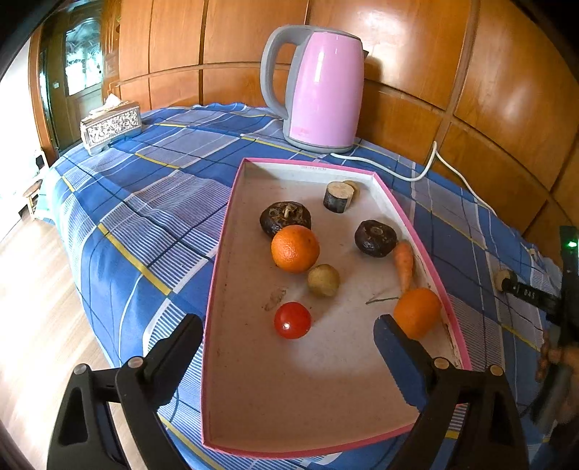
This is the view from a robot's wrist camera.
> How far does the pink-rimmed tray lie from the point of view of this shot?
About 15cm.
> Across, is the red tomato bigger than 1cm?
yes
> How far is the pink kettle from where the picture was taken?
I'd say 29cm.
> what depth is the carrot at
Depth: 19cm.
